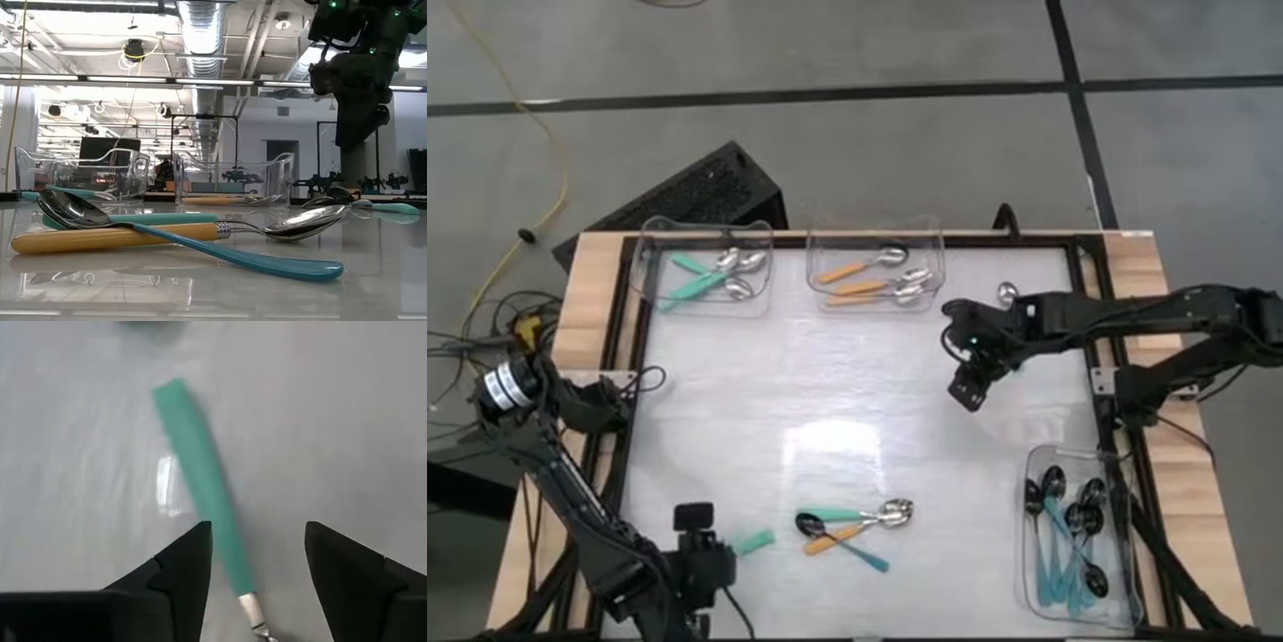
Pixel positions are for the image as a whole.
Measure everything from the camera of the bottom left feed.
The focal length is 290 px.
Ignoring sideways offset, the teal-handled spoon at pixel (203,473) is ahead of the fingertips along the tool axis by 6 centimeters.
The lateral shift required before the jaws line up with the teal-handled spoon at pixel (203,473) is 3 centimeters left.
